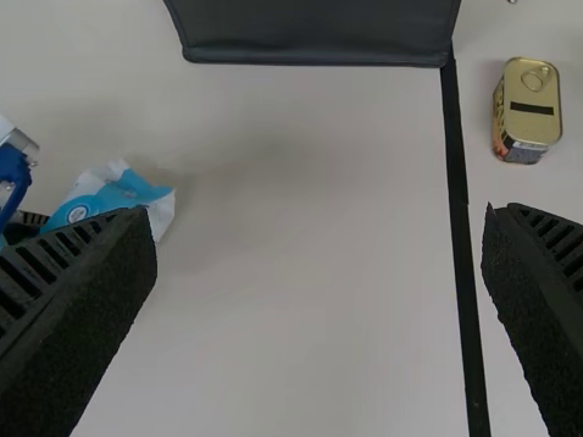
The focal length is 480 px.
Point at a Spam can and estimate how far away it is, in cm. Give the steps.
Position in the image: (527, 99)
Opposite edges: (527, 59), (527, 164)
Size in the image = 164 - 59 = 105 px
True size: about 10.9 cm
Depth = focal length * true size / size in the image = 480 * 10.9 / 105 = 49.8 cm
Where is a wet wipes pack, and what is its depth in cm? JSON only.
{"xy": [104, 197], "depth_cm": 40.5}
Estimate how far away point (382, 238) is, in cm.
45.3
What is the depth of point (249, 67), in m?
0.534
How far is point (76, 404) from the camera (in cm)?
8.0
